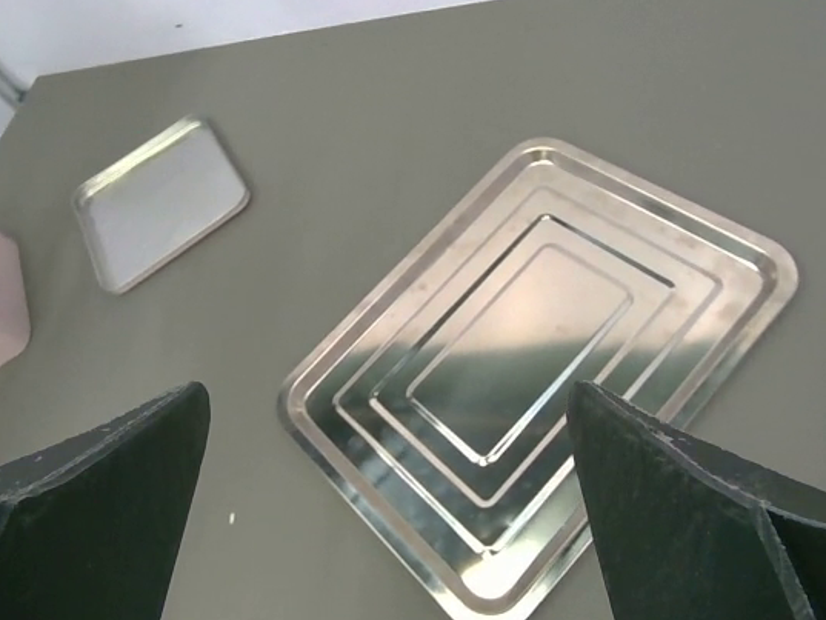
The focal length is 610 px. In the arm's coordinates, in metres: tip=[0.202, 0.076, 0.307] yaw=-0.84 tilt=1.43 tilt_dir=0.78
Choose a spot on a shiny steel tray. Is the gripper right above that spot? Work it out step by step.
Shiny steel tray: at (571, 271)
Going straight down, the gripper lands at: (524, 568)
Error right in the picture ≈ 0.061 m
Error up in the picture ≈ 0.219 m
Picture right, in the arm's axes = (cos(yaw), sin(yaw)) = (cos(-0.84), sin(-0.84)) = (0.667, -0.745)
Picture up, in the arm's axes = (-sin(yaw), cos(yaw)) = (0.745, 0.667)
Move = error right × picture right + error up × picture up = 0.061 × (0.667, -0.745) + 0.219 × (0.745, 0.667) = (0.204, 0.101) m
New position = tip + move = (0.202, 0.076) + (0.204, 0.101) = (0.406, 0.177) m
Distance to move = √(0.204² + 0.101²) = 0.228 m
Lined up (within 0.02 m)? 0.228 ≥ 0.02, so no
